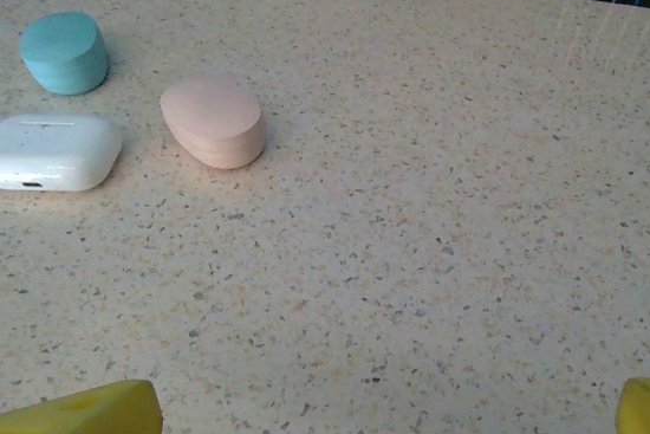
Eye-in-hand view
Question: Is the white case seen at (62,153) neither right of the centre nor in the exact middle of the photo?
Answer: Yes

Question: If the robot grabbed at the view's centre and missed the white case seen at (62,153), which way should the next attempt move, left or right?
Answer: Left

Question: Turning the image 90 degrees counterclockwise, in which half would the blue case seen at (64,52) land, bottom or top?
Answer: Bottom

